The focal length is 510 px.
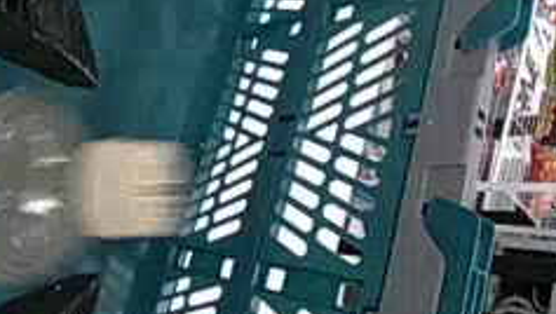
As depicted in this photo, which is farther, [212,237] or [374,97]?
[212,237]

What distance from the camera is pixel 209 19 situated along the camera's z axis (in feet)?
1.372

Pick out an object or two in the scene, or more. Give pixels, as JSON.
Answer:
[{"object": "cream cap", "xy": [134, 190]}]

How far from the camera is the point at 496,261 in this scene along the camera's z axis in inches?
49.26

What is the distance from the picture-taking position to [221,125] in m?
0.386

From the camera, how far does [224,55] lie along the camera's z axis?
0.419 metres

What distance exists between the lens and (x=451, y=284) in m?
0.206

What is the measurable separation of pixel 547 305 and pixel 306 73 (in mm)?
1803

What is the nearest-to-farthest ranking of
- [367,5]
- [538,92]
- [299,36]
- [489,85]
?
[489,85]
[367,5]
[299,36]
[538,92]

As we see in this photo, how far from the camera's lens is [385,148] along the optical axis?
10.20 inches

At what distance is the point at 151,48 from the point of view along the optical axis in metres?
0.387

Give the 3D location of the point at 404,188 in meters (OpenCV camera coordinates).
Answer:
(0.059, 0.015, 0.237)

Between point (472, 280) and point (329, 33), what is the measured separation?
0.185 m

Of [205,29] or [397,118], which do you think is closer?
[397,118]

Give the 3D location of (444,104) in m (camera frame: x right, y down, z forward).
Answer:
(0.078, -0.025, 0.240)

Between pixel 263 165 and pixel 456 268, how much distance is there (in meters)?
0.150

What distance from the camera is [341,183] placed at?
0.893 ft

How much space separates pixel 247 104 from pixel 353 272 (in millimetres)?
167
